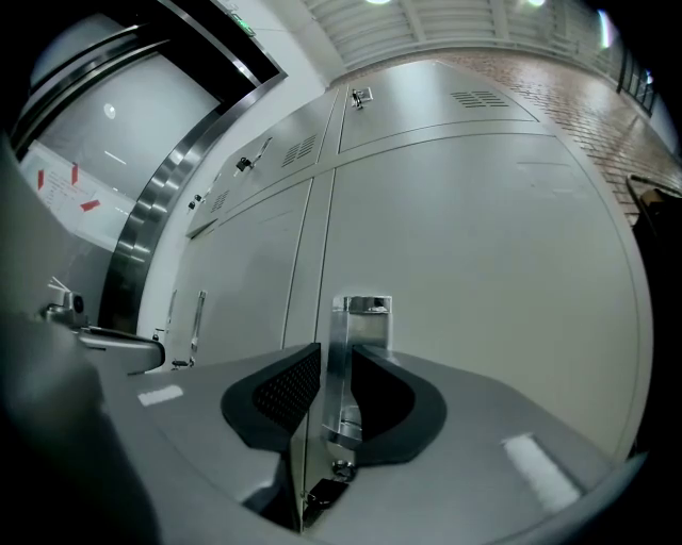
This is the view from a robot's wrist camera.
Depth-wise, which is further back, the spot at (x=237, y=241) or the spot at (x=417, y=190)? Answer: the spot at (x=237, y=241)
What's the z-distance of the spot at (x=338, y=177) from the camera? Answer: about 6.5 in
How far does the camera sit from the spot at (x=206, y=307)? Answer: about 8.5 in
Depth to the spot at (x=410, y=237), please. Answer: about 4.2 in
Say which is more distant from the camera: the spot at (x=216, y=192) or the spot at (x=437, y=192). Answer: the spot at (x=216, y=192)
